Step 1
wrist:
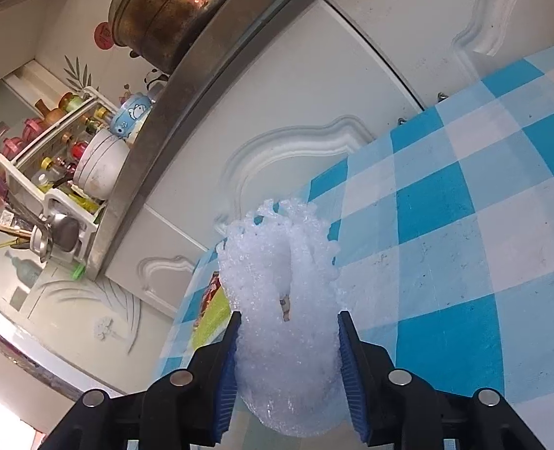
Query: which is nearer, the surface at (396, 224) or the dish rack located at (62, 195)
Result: the surface at (396, 224)
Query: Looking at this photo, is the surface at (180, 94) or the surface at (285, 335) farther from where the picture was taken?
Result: the surface at (180, 94)
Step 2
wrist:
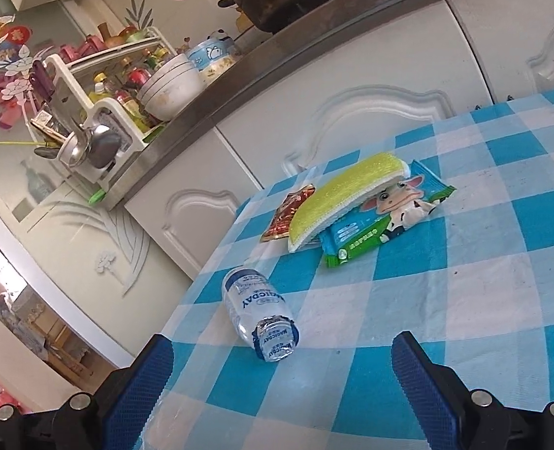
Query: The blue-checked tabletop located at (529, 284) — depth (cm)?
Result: 12.3 cm
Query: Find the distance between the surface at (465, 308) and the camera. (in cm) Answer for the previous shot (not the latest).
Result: 12.3 cm
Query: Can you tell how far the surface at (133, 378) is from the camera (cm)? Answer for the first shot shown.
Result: 73.1 cm
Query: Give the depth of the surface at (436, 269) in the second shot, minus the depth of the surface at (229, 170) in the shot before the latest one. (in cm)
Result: -21.6 cm
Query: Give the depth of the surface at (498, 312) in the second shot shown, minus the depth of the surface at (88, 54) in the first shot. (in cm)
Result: -67.1 cm
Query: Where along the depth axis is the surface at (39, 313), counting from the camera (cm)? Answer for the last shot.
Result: 178.8 cm
